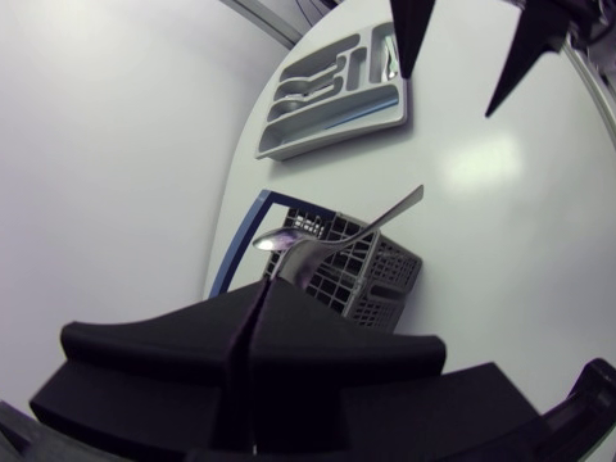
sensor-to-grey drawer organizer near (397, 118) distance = 405 mm.
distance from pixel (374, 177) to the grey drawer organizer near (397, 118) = 101 mm.
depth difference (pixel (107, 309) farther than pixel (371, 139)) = 84 mm.
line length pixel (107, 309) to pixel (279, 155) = 554 mm.
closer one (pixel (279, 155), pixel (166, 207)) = Pixel (279, 155).
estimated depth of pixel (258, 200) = 266 mm.
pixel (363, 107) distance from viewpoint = 500 mm.
